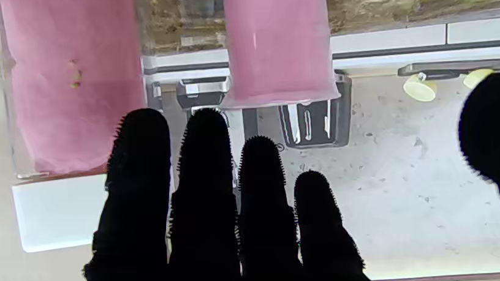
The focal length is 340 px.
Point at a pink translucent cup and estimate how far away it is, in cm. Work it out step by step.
Location: (278, 31)
Edges: (226, 28), (327, 18)
Size in pixels = √((327 − 226)² + (28 − 18)²) = 101 px
Physical size ≈ 5.6 cm
Depth = focal length × physical size ÷ size in pixels = 340 × 5.6 ÷ 101 = 18.9 cm
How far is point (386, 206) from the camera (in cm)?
50.6
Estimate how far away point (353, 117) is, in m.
0.500
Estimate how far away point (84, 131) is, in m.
0.147
